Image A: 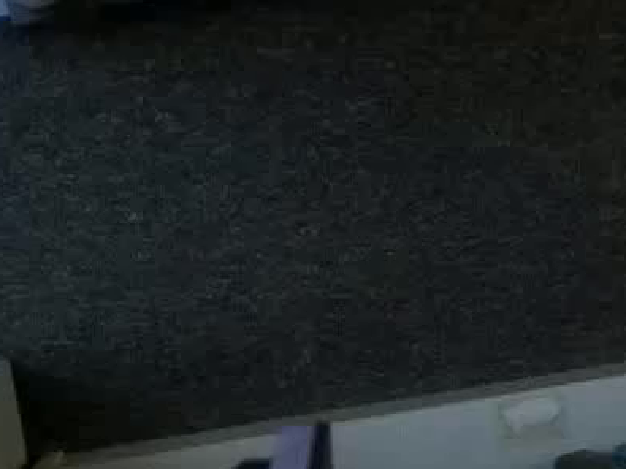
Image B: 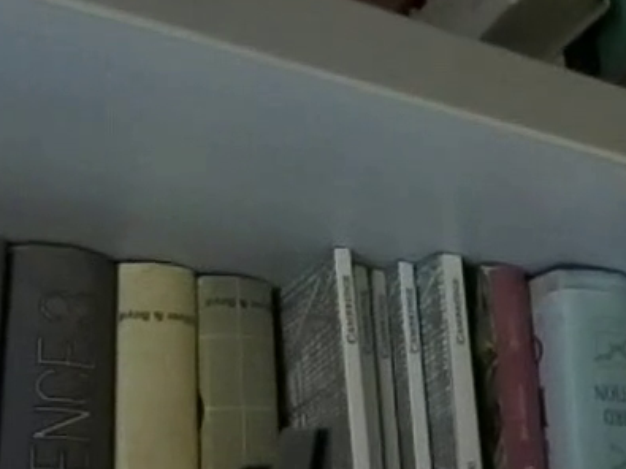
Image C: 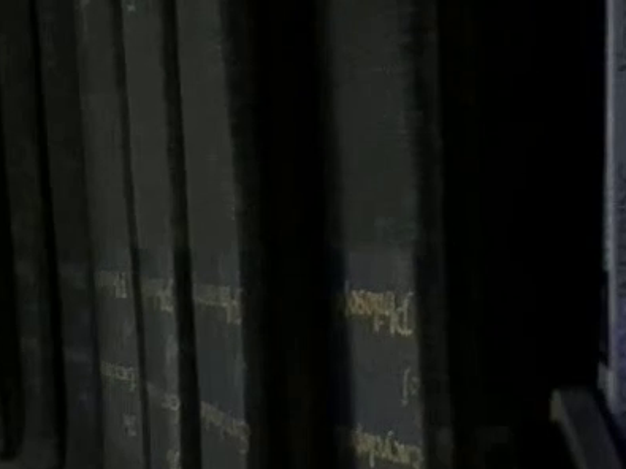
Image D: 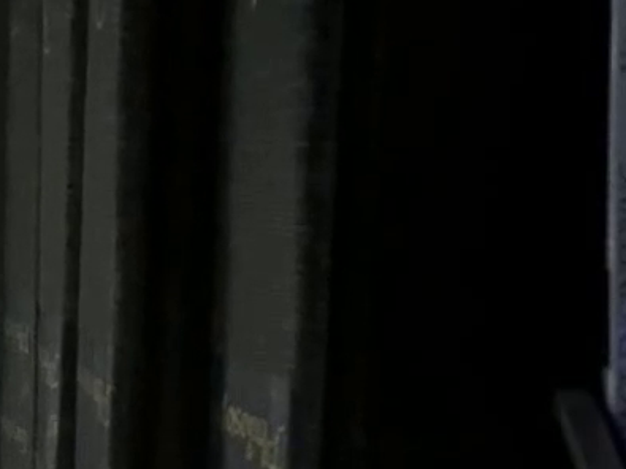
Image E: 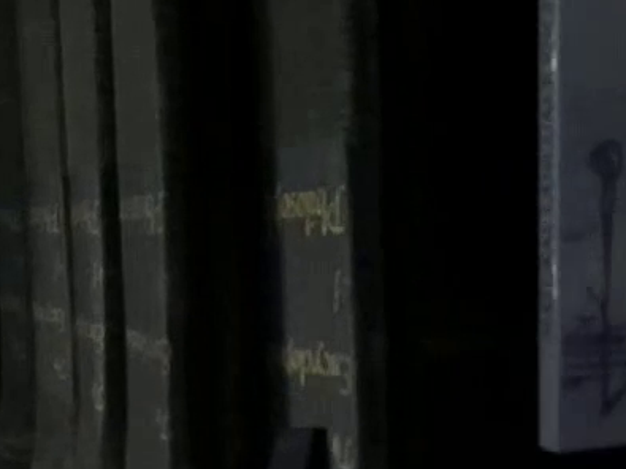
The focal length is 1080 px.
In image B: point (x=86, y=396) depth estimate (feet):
1
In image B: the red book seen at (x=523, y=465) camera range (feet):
1
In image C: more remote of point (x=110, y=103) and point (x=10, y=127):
point (x=10, y=127)
